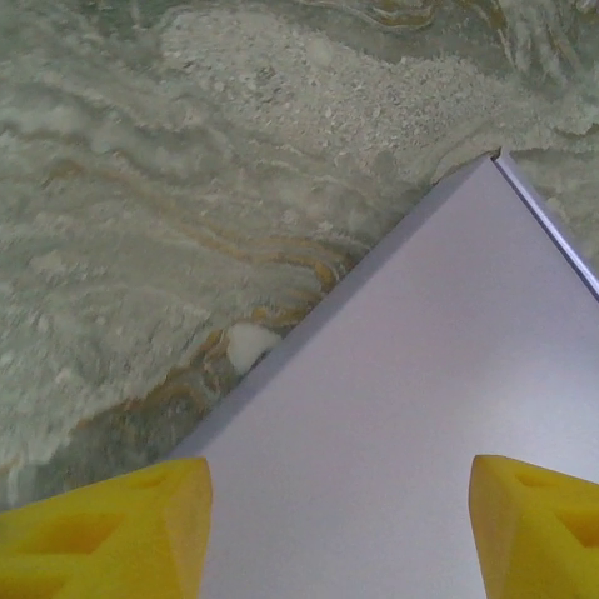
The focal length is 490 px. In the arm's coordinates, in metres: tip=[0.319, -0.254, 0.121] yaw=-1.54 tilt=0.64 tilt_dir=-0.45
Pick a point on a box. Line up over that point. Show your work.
Box: at (452, 413)
Going straight down, the gripper lands at: (270, 433)
Error right in the image ≈ 0.066 m
Error up in the image ≈ 0.004 m
Image right, in the arm's axes = (cos(yaw), sin(yaw)) = (cos(-1.54), sin(-1.54)) = (0.031, -1.000)
Image up, in the arm's axes = (-sin(yaw), cos(yaw)) = (1.000, 0.031)
Move = error right * image right + error up * image up = 0.066 * (0.031, -1.000) + 0.004 * (1.000, 0.031) = (0.006, -0.066) m
Goal = tip + move = (0.319, -0.254) + (0.006, -0.066) = (0.325, -0.320) m
Distance to move = sqrt(0.006^2 + (-0.066)^2) = 0.066 m
Lined up to begin with (within 0.02 m)? 0.066 >= 0.02, so no
